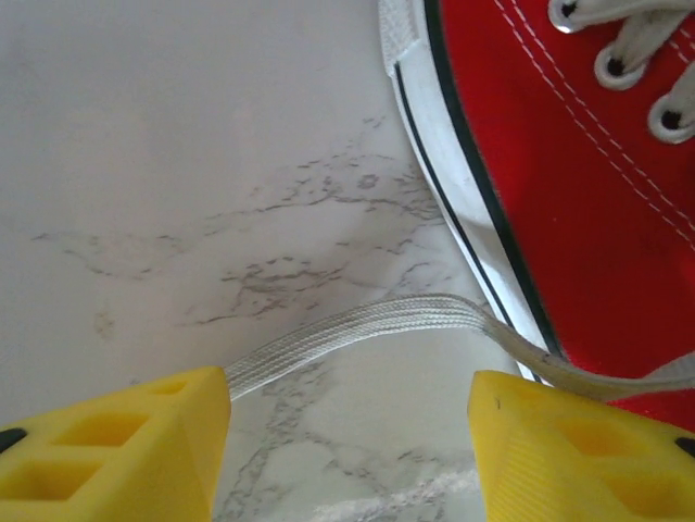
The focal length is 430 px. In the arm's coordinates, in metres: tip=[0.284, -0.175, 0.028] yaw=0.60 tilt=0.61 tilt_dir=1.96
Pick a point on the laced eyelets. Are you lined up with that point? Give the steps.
Laced eyelets: at (621, 65)
Spot straight below the gripper: (340, 375)
Error right in the picture ≈ 0.052 m
Error up in the picture ≈ 0.069 m
Picture right, in the arm's axes = (cos(yaw), sin(yaw)) = (cos(0.60), sin(0.60)) = (0.825, 0.565)
Picture up, in the arm's axes = (-sin(yaw), cos(yaw)) = (-0.565, 0.825)
Move = error right × picture right + error up × picture up = 0.052 × (0.825, 0.565) + 0.069 × (-0.565, 0.825) = (0.004, 0.086) m
Goal = tip + move = (0.284, -0.175) + (0.004, 0.086) = (0.288, -0.089) m
Length of the move = √(0.004² + 0.086²) = 0.086 m
Lined up (within 0.02 m)? 0.086 ≥ 0.02, so no
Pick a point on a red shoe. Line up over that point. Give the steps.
Red shoe: at (586, 185)
Spot straight below the gripper: (340, 375)
Error right in the picture ≈ 0.048 m
Error up in the picture ≈ 0.045 m
Picture right, in the arm's axes = (cos(yaw), sin(yaw)) = (cos(0.60), sin(0.60)) = (0.825, 0.565)
Picture up, in the arm's axes = (-sin(yaw), cos(yaw)) = (-0.565, 0.825)
Move = error right × picture right + error up × picture up = 0.048 × (0.825, 0.565) + 0.045 × (-0.565, 0.825) = (0.014, 0.064) m
Goal = tip + move = (0.284, -0.175) + (0.014, 0.064) = (0.298, -0.111) m
Length of the move = √(0.014² + 0.064²) = 0.066 m
Lined up to begin with (within 0.02 m)? 0.066 ≥ 0.02, so no
